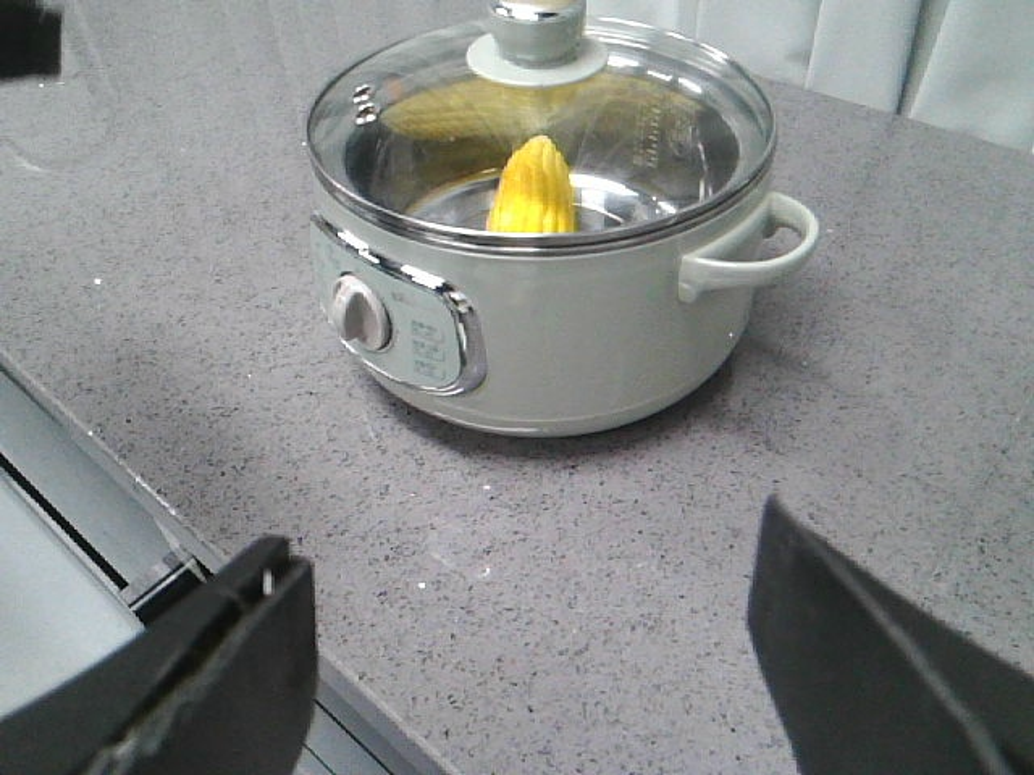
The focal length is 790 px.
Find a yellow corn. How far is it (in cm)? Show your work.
Location: (533, 202)
Endpoints: (500, 184), (571, 184)
Size in the image = 571 - 500 = 71 px
Real size ≈ 4.1 cm
Distance = focal length × real size / size in the image = 790 × 4.1 / 71 = 45.6 cm
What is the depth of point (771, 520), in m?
0.110
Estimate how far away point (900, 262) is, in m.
0.538
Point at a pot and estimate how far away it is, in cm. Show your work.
Location: (575, 331)
Endpoints: (327, 313), (772, 121)
Size in the image = √((772 - 327)² + (313 - 121)²) = 485 px
Real size ≈ 23.5 cm
Distance = focal length × real size / size in the image = 790 × 23.5 / 485 = 38.3 cm
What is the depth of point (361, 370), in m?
0.476
